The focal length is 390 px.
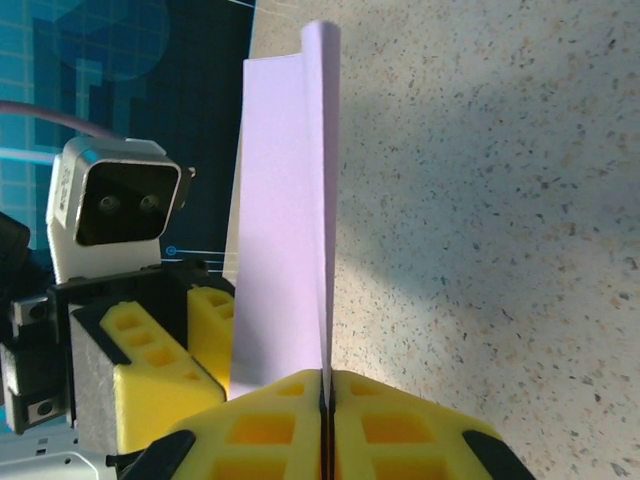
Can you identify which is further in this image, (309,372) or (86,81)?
(86,81)

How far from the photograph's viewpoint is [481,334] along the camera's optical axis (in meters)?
0.174

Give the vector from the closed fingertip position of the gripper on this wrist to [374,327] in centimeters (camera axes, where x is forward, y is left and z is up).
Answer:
(16.0, -3.3, -1.9)

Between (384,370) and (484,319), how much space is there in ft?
0.284

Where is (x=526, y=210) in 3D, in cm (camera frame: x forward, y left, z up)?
(15.7, -8.3, 1.4)

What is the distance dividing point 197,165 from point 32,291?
19.20 inches

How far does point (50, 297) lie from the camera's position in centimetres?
16.5

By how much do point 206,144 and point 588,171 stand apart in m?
0.627

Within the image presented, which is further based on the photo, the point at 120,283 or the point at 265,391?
the point at 120,283

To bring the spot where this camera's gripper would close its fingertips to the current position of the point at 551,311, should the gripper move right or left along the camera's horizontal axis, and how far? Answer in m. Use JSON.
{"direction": "right", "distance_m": 0.084}

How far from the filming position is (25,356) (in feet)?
0.522

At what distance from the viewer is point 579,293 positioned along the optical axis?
0.136m

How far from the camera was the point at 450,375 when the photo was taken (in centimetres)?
19.0

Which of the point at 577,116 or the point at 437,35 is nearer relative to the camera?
the point at 577,116

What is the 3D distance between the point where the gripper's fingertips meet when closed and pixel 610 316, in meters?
0.100

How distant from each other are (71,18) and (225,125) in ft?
0.837

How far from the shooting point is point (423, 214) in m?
0.215

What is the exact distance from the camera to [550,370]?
14.4 centimetres

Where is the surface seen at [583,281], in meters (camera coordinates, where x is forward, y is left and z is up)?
(0.135, -0.091, -0.013)

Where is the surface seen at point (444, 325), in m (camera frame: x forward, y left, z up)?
(0.195, -0.061, -0.041)

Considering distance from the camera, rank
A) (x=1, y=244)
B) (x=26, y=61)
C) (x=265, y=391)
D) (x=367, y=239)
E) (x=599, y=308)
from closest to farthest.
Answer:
(x=265, y=391), (x=599, y=308), (x=1, y=244), (x=367, y=239), (x=26, y=61)

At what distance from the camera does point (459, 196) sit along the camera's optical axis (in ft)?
0.626

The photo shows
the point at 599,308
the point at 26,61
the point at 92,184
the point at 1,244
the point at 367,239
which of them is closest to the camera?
the point at 599,308

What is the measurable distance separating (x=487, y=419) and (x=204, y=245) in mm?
626

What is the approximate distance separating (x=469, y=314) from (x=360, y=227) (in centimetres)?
11.2

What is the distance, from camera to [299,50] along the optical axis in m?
0.414

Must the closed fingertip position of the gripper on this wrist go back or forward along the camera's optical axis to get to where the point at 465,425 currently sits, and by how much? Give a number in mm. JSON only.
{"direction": "back", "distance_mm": 29}
